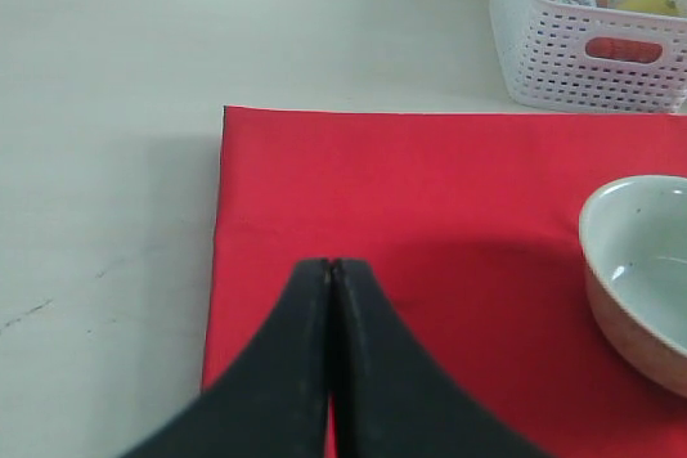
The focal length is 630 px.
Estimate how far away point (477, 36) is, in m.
0.584
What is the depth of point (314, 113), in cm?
42.3
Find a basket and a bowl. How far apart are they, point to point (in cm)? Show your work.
Basket: pixel (589, 49), depth ≈ 45.7 cm
Bowl: pixel (673, 282), depth ≈ 34.2 cm
Gap across the image ≈ 14.0 cm
Depth gap = 45.7 - 34.2 = 11.5 cm
Total distance = sqrt(gap across the image^2 + depth gap^2) = sqrt(14.0^2 + 11.5^2) = 18.1 cm
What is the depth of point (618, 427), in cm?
27.3
